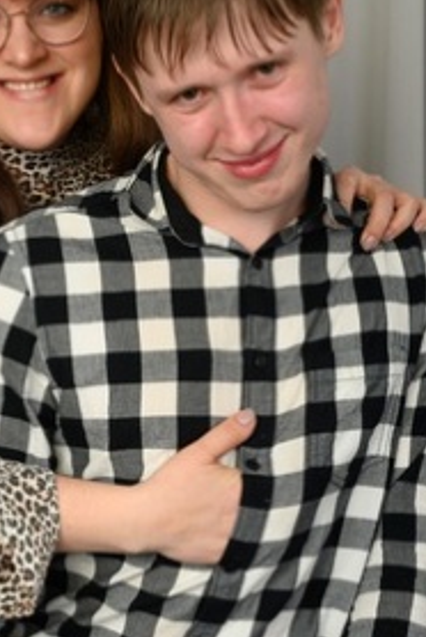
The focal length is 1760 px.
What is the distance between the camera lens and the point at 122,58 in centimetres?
171

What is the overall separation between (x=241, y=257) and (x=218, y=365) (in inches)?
4.4

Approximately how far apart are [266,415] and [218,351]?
0.08 m

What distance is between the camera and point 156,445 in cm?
172

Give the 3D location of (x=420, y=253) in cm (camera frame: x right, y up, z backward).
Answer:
(21, 7, -184)

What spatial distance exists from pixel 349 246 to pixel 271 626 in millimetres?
391

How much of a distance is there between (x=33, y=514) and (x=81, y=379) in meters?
0.15

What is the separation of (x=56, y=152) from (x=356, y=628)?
63 cm

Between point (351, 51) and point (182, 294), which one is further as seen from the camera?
point (351, 51)

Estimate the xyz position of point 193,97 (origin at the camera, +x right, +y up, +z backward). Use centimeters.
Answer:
(-2, 20, -164)

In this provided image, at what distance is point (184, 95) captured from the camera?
1646 millimetres

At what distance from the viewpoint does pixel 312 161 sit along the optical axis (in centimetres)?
183

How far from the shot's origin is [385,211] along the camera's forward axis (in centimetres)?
181

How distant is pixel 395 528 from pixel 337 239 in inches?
11.7

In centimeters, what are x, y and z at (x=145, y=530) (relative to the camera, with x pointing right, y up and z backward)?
(-6, -20, -164)

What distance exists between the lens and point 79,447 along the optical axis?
1729 millimetres

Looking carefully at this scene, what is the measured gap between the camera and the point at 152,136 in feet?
6.49

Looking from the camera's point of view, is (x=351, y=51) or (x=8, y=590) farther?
(x=351, y=51)

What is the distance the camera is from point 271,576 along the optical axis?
1715mm

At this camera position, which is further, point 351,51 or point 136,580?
point 351,51

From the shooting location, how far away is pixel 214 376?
172 cm
